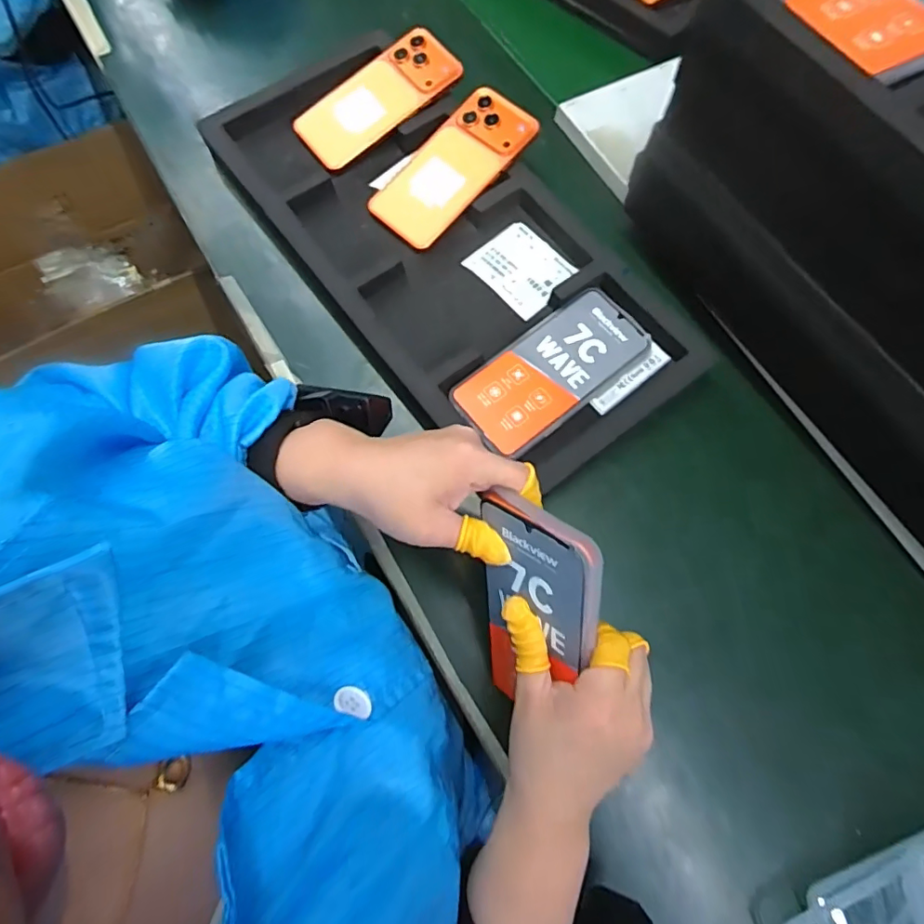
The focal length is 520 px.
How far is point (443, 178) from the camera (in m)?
0.48
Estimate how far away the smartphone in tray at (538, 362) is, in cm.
43.0
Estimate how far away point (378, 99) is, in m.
0.51
